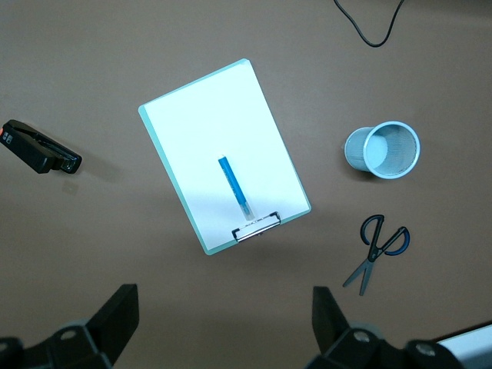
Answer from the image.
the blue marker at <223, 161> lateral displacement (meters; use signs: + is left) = +0.031
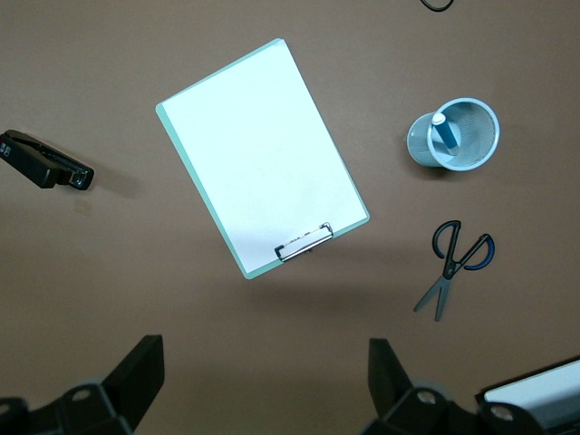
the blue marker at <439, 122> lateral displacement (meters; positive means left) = -0.189
